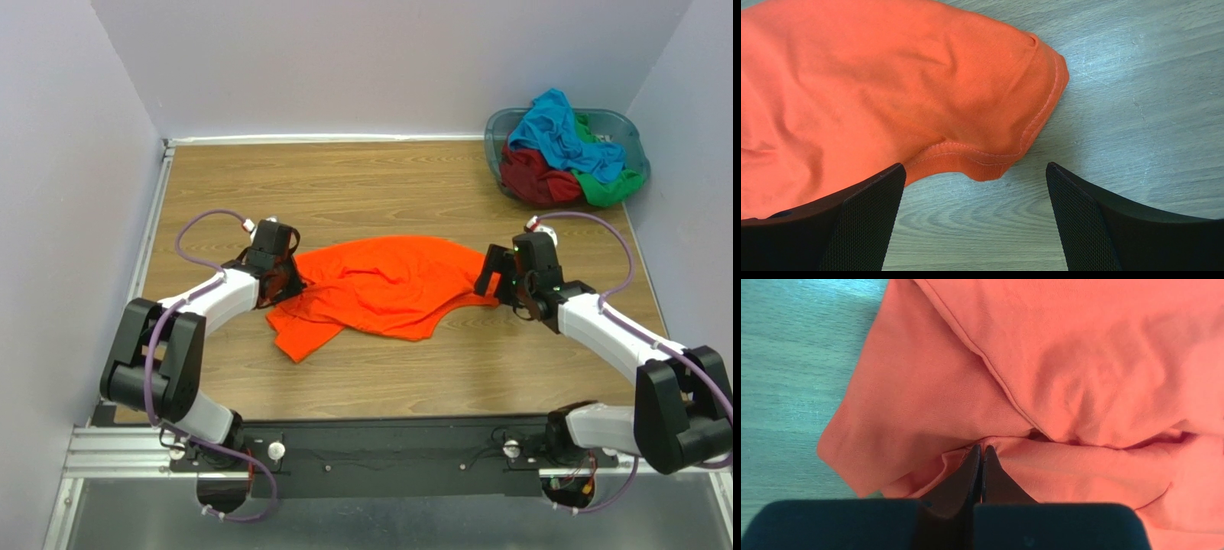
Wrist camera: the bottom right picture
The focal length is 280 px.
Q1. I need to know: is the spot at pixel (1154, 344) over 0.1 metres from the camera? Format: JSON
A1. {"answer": true}

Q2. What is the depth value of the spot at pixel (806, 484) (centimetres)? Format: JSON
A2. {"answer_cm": 14.9}

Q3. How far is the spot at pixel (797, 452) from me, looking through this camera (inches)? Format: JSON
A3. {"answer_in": 5.6}

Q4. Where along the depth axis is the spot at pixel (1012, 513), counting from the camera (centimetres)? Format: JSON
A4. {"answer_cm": 3.2}

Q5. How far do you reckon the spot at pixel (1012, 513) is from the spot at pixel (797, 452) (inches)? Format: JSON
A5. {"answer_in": 5.8}

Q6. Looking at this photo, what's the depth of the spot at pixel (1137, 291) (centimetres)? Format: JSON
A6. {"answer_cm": 14.6}

